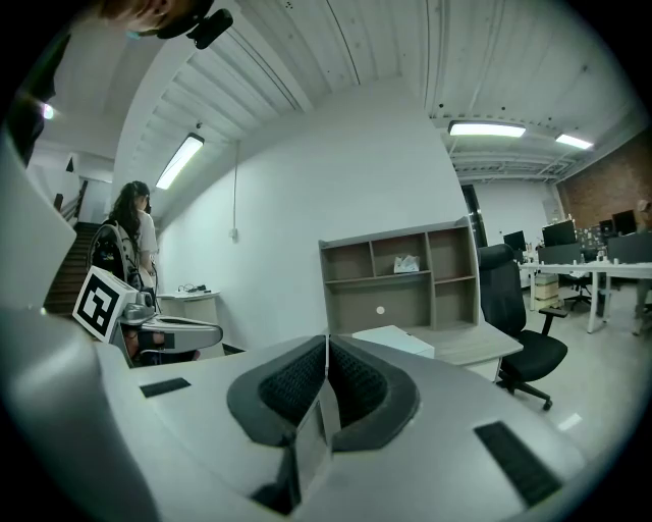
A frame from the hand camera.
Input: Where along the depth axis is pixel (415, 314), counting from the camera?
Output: 865mm
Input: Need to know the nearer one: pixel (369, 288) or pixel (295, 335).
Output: Pixel (369, 288)
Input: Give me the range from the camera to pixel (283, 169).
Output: 1261mm
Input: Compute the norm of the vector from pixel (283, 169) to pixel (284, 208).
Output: 389mm
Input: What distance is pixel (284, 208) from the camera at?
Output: 1241mm
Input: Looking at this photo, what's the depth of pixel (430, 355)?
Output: 477mm
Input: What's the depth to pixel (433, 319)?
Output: 730mm
